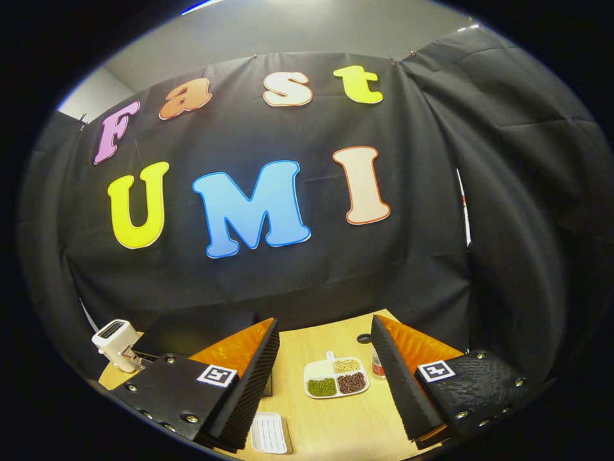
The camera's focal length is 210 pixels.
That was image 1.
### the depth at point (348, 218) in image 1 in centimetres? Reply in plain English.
Point (348, 218) in image 1 sits 65.4 cm from the camera.

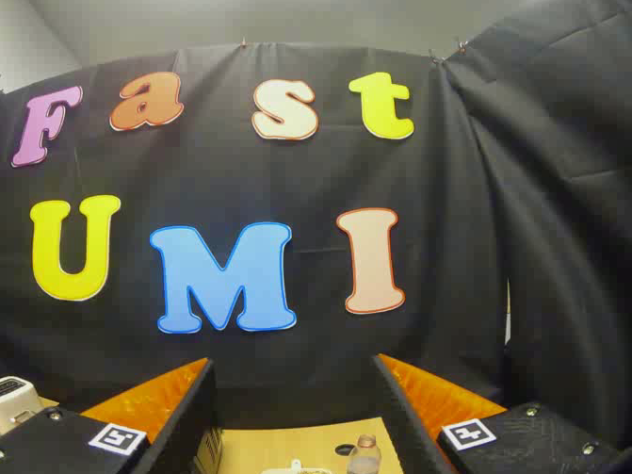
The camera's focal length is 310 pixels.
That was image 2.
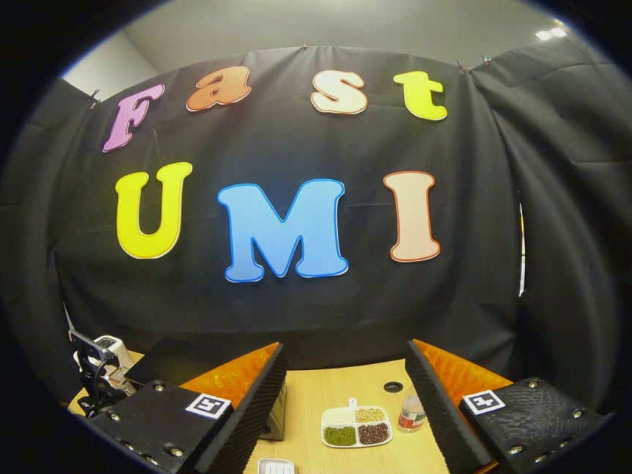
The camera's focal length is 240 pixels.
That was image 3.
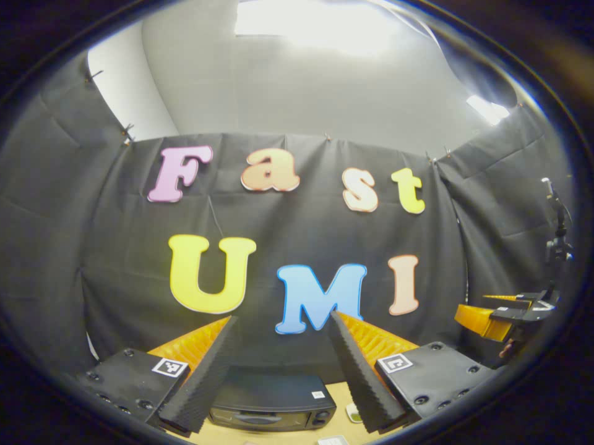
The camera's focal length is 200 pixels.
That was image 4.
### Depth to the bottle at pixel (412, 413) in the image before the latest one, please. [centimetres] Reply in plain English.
From the lens, the bottle at pixel (412, 413) in the image before the latest one is about 29.7 cm away.

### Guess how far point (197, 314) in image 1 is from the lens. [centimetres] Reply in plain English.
The camera sees point (197, 314) in image 1 at a depth of 60.3 cm.

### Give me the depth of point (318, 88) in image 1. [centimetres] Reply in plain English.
The estimated depth of point (318, 88) in image 1 from the camera is 62.4 cm.

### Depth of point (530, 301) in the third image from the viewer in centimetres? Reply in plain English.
The distance from the camera to point (530, 301) in the third image comes out to 49.1 cm.

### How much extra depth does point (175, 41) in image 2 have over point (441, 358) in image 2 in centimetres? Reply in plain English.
Along the optical axis, point (175, 41) in image 2 lies beyond point (441, 358) in image 2 by 68.3 cm.

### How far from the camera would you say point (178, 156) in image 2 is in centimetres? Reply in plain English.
From where the picture was taken, point (178, 156) in image 2 is about 71.7 cm away.

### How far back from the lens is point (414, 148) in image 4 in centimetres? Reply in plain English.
Point (414, 148) in image 4 is at a depth of 215.9 cm.

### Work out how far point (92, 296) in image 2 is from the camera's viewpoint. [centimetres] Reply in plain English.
The camera is separated from point (92, 296) in image 2 by 60.7 cm.

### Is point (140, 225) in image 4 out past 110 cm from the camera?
no

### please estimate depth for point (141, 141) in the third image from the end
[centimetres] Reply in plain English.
Point (141, 141) in the third image from the end has a depth from the camera of 69.0 cm.

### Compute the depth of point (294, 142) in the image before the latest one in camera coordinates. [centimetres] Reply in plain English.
In camera coordinates, point (294, 142) in the image before the latest one has a depth of 63.5 cm.

